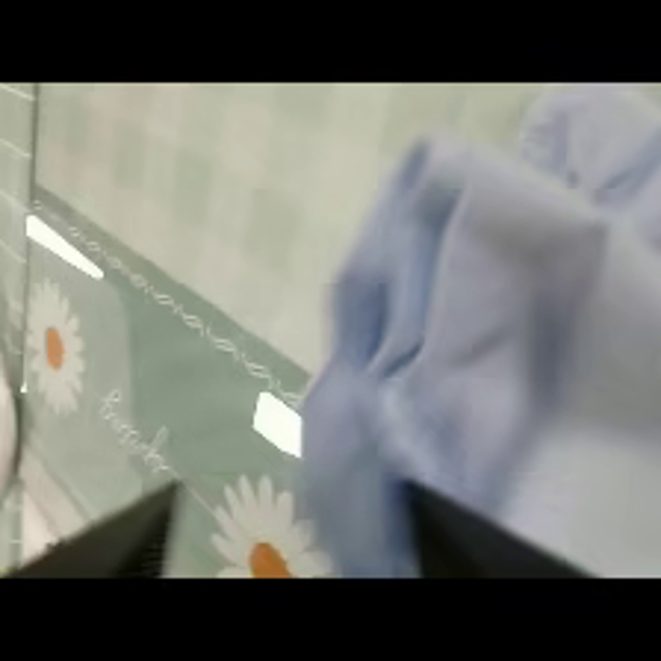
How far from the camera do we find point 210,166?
379 millimetres

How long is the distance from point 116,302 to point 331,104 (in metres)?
0.250

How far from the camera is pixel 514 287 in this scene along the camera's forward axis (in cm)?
26.6

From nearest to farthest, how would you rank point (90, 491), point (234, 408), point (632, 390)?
1. point (632, 390)
2. point (234, 408)
3. point (90, 491)

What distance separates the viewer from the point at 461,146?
26.6 centimetres

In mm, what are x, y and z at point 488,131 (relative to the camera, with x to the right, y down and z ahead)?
(74, -87, 248)

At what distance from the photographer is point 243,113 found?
0.350 metres

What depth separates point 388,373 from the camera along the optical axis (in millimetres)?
308

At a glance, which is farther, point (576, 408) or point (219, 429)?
point (219, 429)

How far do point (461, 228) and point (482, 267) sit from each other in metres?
0.018

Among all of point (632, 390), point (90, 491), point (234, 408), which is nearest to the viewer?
point (632, 390)

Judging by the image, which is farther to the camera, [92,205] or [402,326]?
[92,205]

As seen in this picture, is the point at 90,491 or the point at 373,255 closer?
the point at 373,255

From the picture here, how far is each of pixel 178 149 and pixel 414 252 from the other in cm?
17.9

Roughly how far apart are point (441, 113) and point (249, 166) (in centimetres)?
12.1

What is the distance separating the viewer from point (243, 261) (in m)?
0.370

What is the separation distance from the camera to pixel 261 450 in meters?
0.387

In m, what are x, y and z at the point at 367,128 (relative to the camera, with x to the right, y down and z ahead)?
(0.035, -0.103, 0.291)

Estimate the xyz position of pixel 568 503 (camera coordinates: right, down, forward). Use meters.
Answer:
(0.110, 0.053, 0.265)

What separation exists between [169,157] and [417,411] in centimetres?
22.3

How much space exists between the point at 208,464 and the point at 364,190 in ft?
0.701

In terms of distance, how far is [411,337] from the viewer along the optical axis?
29.8 centimetres

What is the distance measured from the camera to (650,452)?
240 mm
